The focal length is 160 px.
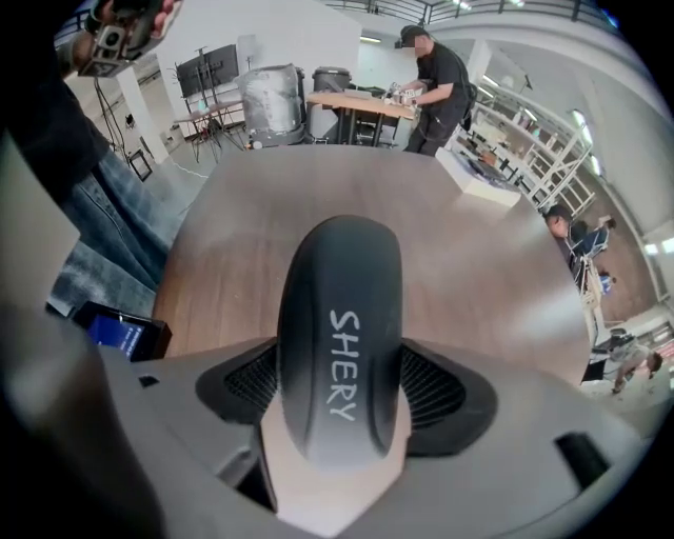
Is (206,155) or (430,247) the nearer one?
(430,247)

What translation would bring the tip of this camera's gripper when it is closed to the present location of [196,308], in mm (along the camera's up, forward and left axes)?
(-2, 43, 167)

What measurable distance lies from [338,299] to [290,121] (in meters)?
2.467

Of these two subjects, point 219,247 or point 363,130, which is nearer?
point 219,247

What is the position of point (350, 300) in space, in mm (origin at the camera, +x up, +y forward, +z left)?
(-17, 71, -5)

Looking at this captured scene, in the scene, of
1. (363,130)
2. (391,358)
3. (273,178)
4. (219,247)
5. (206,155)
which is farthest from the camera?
(363,130)

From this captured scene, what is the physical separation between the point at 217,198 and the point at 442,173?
53.4 centimetres

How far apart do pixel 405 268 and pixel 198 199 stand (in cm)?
38.7

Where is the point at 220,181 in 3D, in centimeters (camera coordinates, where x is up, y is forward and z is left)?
(17.0, 26.2, 24.8)

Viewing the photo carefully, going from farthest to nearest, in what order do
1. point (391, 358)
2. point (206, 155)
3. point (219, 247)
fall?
1. point (206, 155)
2. point (219, 247)
3. point (391, 358)

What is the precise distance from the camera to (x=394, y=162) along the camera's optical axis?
0.341m

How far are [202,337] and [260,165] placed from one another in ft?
1.098

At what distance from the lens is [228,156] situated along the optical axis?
1.035 feet

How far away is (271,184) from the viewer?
261 millimetres

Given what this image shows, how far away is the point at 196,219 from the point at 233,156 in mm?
225

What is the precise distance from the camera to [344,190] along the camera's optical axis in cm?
26.8

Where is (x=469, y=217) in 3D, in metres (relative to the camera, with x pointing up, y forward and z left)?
(0.099, 0.278, -0.276)

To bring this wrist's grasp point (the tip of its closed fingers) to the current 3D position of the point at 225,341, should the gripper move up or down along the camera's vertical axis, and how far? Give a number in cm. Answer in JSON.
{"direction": "down", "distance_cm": 3.1}

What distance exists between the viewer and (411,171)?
0.331m

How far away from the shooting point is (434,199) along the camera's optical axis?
0.944 feet

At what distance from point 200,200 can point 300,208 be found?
0.208m

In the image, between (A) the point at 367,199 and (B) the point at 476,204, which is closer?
(A) the point at 367,199

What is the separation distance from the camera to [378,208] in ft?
0.830

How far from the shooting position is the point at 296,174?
281 mm

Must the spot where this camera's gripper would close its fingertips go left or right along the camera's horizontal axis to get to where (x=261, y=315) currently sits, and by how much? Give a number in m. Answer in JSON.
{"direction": "left", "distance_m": 0.079}

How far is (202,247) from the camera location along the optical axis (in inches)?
7.42

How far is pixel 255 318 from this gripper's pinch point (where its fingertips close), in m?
0.099
